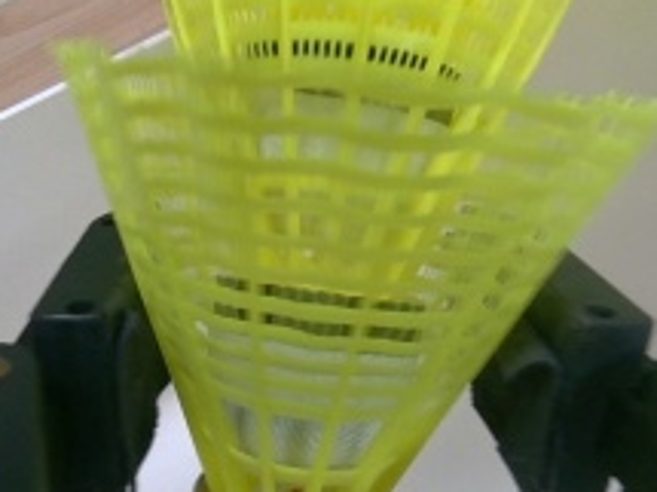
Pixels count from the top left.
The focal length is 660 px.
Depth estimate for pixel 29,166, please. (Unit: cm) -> 15 centimetres.
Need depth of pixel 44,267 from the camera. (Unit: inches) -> 6 inches.
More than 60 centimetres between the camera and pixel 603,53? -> No.
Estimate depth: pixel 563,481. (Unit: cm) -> 9 centimetres.
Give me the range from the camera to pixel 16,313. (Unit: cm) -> 15 centimetres.
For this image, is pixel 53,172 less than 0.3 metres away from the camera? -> Yes.
